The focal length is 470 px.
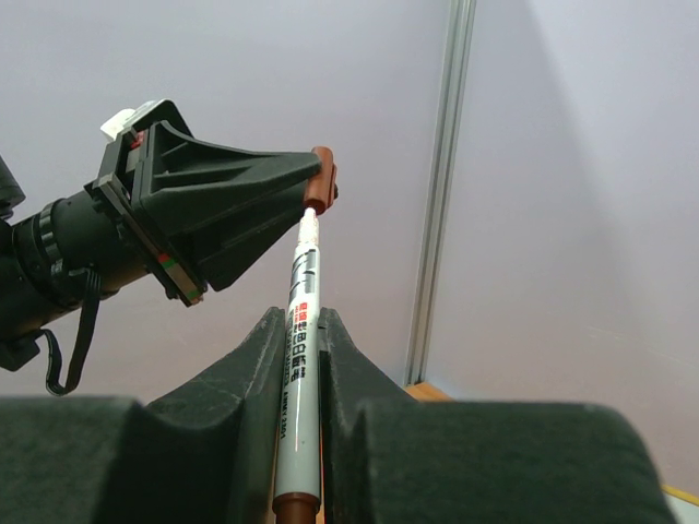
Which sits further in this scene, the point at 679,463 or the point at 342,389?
the point at 679,463

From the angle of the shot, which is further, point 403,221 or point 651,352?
point 403,221

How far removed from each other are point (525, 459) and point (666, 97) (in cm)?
74.7

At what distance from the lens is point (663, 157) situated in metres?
0.635

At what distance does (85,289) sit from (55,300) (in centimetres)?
2.1

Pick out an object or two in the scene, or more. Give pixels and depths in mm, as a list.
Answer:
- brown marker cap (322, 193): 212 mm
- white marker (300, 317): 137 mm

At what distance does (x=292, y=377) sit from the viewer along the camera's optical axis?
115 millimetres

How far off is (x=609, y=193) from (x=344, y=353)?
0.706m

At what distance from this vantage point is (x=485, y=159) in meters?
0.852

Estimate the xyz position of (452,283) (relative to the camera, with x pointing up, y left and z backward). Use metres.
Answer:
(-0.042, -0.202, -0.942)

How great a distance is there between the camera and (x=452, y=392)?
0.967 m

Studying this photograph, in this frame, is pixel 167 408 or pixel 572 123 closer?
pixel 167 408

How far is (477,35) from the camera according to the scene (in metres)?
0.837

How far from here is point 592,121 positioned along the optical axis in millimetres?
700

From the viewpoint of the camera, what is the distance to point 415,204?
0.911 m

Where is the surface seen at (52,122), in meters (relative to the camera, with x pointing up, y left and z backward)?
(0.165, 0.352, -0.532)

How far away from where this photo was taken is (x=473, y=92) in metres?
0.858

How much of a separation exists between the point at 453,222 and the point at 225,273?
2.429 ft
